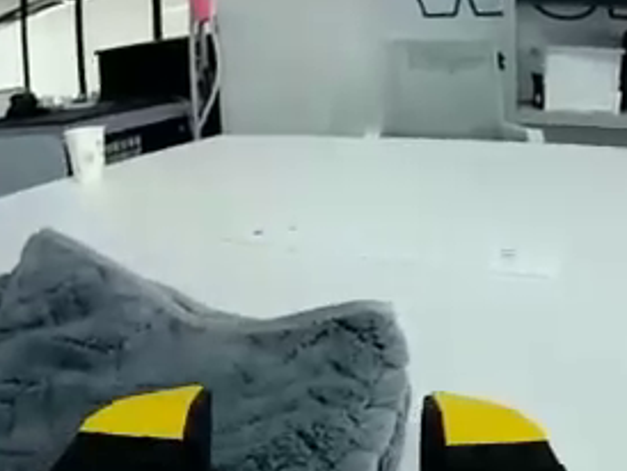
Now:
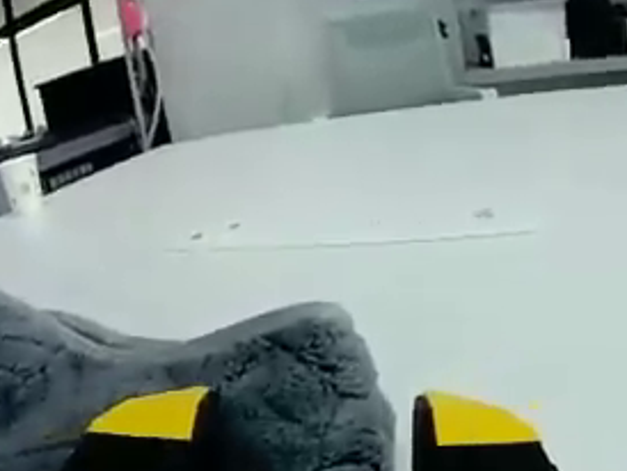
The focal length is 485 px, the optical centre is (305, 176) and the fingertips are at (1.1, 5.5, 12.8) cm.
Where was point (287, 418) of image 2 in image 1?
[348, 376]
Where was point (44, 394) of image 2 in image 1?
[148, 347]
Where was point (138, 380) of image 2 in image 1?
[229, 344]
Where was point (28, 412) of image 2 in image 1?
[135, 360]
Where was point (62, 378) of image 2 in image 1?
[163, 336]
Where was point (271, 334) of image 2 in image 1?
[339, 318]
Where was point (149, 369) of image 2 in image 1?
[238, 336]
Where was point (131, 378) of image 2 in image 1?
[224, 341]
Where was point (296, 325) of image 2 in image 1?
[360, 314]
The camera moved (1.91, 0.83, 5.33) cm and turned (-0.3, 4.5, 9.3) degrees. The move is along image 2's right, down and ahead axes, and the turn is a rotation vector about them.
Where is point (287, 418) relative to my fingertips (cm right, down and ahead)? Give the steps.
In image 1: (348, 376)
Lens distortion: too large to triangulate
Estimated depth ≈ 10.8 cm
Right of the camera ≈ -0.4 cm
Down from the camera ≈ 5.9 cm
Offset = (right, down, depth) - fingertips = (-0.4, 5.9, 10.8) - (1.1, 5.5, 12.8) = (-1.5, 0.4, -2.0) cm
Between the fingers? yes
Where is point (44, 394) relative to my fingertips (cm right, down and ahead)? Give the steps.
In image 1: (148, 347)
Lens distortion: too large to triangulate
Estimated depth ≈ 14.2 cm
Right of the camera ≈ -9.3 cm
Down from the camera ≈ 7.8 cm
Offset = (right, down, depth) - fingertips = (-9.3, 7.8, 14.2) - (1.1, 5.5, 12.8) = (-10.4, 2.3, 1.4) cm
Between the fingers? no
